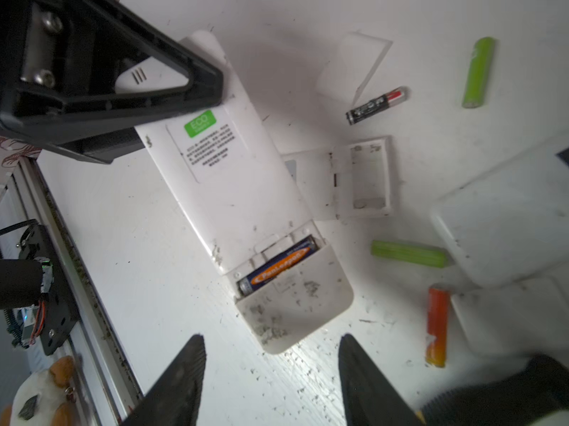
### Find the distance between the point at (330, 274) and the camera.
0.118 metres

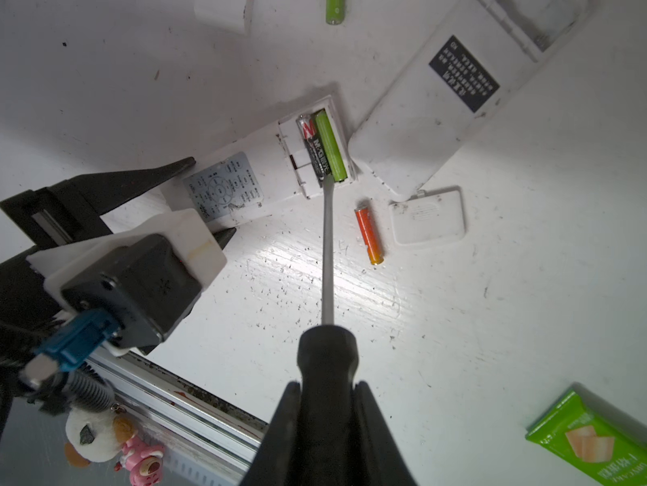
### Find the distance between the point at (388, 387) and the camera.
0.248 metres

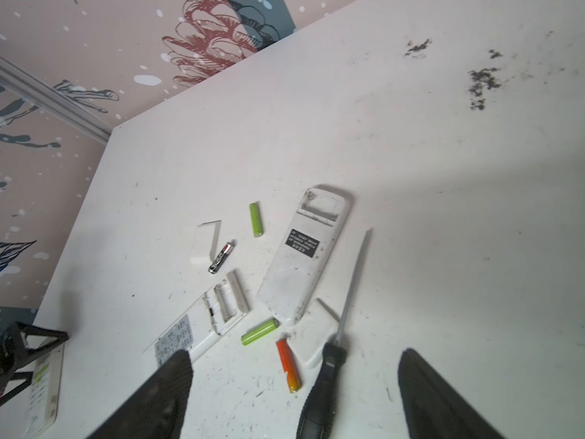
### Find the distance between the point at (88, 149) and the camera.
0.725 metres

